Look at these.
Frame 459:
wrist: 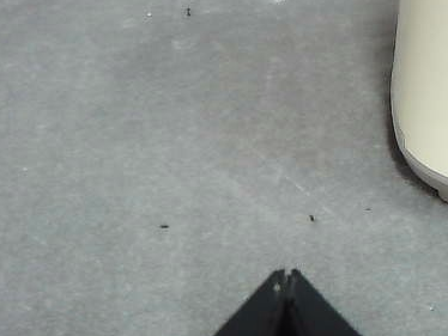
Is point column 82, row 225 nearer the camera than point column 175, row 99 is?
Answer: yep
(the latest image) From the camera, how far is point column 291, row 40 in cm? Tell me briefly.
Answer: Roughly 40.0 centimeters from the viewpoint.
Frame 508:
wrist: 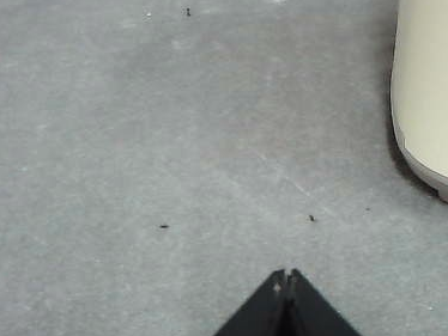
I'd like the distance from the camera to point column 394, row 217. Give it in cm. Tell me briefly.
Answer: I'd say 25.3 centimeters.
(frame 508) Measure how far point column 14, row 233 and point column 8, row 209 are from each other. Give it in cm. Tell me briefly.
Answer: My estimate is 2.0 centimeters.
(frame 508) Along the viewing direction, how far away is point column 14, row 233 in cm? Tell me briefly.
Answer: 27.8 centimeters from the camera.
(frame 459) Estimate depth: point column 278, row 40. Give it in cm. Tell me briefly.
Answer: The depth is 40.2 centimeters.
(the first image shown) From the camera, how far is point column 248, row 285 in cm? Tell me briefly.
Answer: Looks like 23.5 centimeters.
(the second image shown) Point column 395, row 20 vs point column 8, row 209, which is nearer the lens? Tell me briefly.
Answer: Closer: point column 8, row 209
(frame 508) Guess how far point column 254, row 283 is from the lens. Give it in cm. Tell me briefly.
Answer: Somewhere near 23.5 centimeters.
